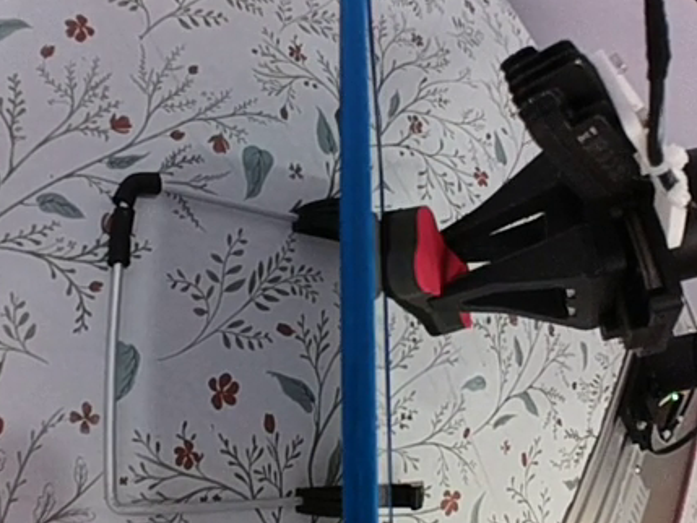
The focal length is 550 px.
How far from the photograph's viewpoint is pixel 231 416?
0.827 ft

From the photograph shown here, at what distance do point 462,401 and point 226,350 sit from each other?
170mm

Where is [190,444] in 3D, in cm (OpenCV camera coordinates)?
(-7.2, 8.3, 23.6)

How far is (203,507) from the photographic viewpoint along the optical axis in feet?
0.751

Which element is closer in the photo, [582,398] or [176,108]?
[176,108]

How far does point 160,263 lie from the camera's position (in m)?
0.251

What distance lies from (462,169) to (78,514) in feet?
1.142

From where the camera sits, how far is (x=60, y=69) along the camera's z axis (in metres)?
0.239

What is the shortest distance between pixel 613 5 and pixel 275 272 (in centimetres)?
52.9

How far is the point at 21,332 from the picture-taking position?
202 mm

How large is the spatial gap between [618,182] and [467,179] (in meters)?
0.263

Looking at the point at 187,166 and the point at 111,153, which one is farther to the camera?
the point at 187,166

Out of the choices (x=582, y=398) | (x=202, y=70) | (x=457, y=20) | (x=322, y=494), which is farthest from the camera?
(x=457, y=20)

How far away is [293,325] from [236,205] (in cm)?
7.0

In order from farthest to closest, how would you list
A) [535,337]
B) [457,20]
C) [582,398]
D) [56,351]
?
[457,20] > [582,398] > [535,337] > [56,351]

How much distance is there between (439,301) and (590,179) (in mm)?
95

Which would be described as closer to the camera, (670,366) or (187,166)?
(187,166)

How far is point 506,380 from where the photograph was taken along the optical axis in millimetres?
387

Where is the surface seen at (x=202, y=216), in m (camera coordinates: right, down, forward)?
(-0.073, -0.022, 0.271)

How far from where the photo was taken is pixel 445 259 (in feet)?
0.797

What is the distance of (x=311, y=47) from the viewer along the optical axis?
1.154 ft

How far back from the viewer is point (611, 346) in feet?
1.687

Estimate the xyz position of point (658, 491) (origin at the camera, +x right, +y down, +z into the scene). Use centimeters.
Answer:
(34.9, 25.8, 52.0)
